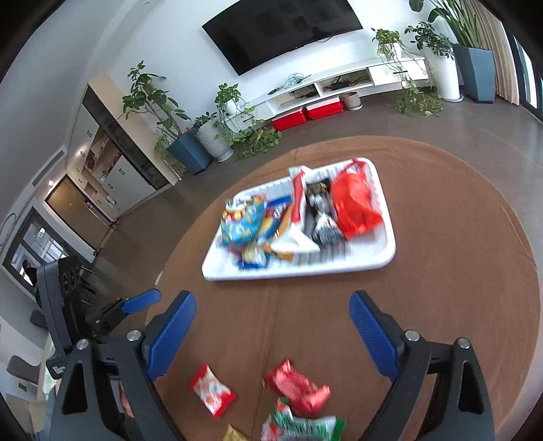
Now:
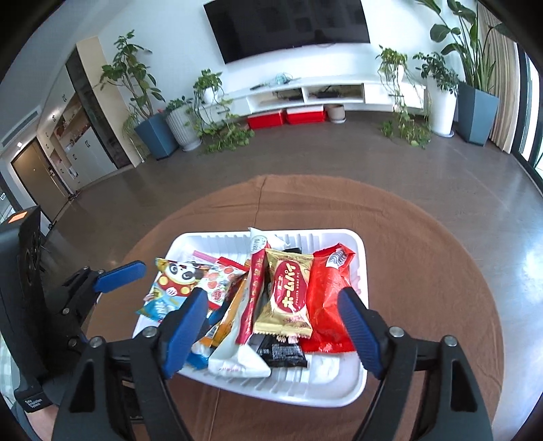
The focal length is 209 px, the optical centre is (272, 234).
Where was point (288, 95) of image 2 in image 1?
[304, 93]
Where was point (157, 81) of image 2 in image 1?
[179, 103]
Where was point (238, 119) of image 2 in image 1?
[264, 124]
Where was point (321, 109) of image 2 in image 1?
[337, 99]
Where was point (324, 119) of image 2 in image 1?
[342, 109]
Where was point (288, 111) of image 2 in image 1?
[308, 107]
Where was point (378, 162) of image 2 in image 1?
[398, 137]
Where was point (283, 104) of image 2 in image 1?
[302, 102]
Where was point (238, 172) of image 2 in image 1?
hidden
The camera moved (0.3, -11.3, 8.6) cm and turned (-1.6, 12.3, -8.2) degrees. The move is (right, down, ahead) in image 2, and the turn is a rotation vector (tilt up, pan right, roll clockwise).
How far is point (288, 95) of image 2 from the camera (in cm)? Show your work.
Same point in image 1: (304, 93)
Lens distortion: too large to triangulate
Estimated depth ≈ 172.6 cm
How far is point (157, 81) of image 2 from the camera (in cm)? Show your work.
Same point in image 1: (179, 103)
Lens distortion: too large to triangulate
Estimated depth ≈ 163.9 cm
